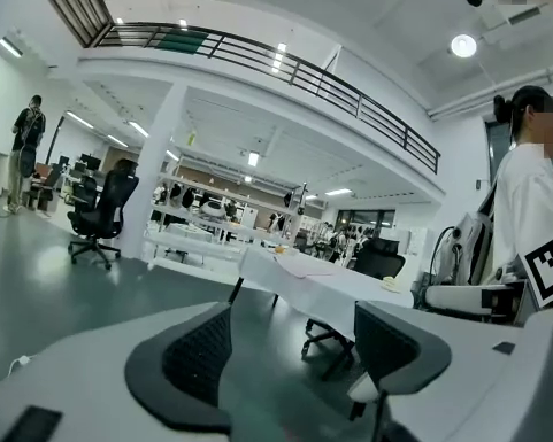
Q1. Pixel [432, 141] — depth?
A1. Depth: 3.24 m.

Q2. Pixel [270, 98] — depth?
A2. Depth: 2.13 m.

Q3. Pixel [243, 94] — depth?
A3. Depth: 2.05 m.

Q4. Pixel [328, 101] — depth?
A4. Depth: 2.45 m.

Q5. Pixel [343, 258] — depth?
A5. Depth: 5.13 m.

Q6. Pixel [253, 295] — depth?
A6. Depth: 2.21 m.

